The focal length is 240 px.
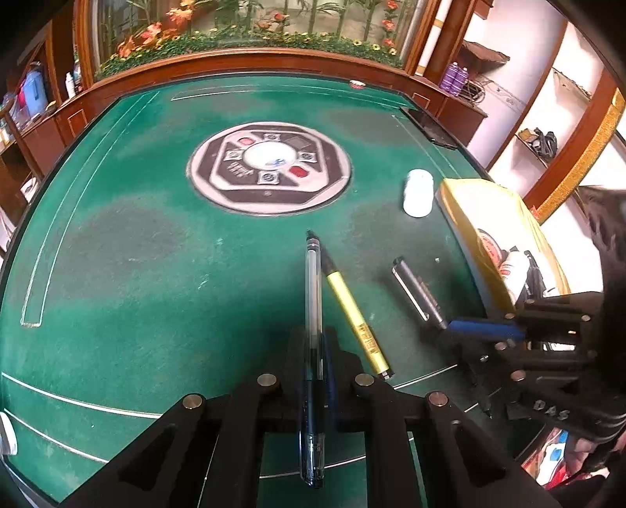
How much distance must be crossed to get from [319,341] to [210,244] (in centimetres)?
12.6

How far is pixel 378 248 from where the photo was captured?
0.21 meters

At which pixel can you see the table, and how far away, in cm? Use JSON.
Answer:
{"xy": [156, 254], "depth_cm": 17.5}

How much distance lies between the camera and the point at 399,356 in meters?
0.17

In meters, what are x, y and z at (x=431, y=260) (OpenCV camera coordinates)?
(0.124, -0.010, 0.220)

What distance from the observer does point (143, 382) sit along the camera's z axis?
0.407 ft

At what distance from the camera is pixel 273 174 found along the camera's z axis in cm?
24.2

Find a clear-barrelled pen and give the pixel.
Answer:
(313, 297)

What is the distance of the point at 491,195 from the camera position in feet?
0.88

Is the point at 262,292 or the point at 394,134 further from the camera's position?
the point at 394,134

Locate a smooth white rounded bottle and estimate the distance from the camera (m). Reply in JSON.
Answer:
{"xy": [418, 192], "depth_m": 0.230}

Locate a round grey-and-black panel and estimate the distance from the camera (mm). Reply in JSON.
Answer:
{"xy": [270, 166], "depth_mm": 248}

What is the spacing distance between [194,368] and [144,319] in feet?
0.18

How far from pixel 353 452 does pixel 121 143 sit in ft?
1.55

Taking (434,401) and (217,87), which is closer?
(434,401)

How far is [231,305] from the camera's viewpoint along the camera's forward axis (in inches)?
6.53

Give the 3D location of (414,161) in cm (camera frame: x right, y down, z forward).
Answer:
(16.1, -16.6, 31.7)

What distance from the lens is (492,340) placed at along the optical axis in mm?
112

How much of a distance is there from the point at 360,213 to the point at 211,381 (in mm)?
199

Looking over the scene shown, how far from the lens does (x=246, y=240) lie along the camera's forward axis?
0.20 meters

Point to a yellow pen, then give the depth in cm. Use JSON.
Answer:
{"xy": [354, 313], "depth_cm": 17.0}

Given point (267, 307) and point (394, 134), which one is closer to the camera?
point (267, 307)
